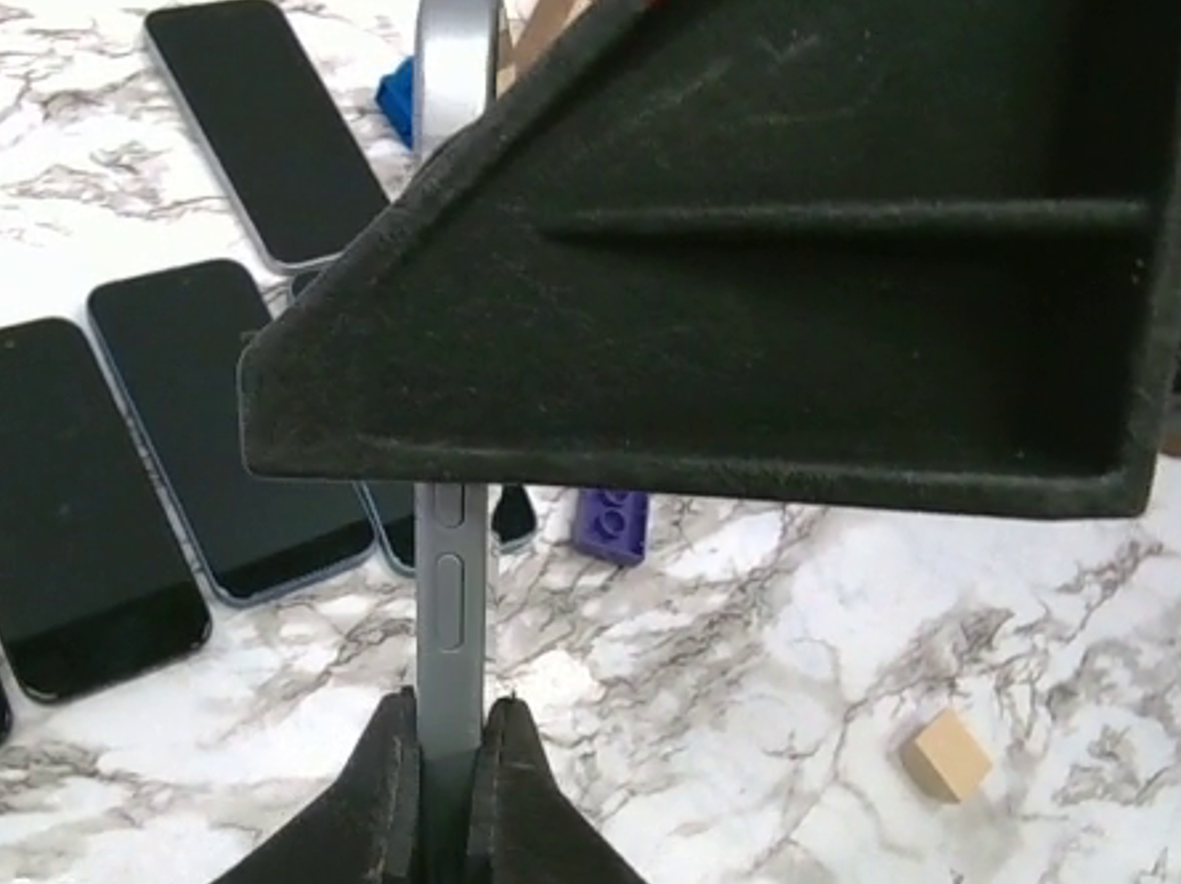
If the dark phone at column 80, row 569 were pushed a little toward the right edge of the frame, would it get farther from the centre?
no
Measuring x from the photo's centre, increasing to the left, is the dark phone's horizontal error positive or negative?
positive
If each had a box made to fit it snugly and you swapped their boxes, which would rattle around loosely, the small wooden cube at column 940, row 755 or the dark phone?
the small wooden cube
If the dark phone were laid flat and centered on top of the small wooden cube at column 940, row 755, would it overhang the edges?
yes
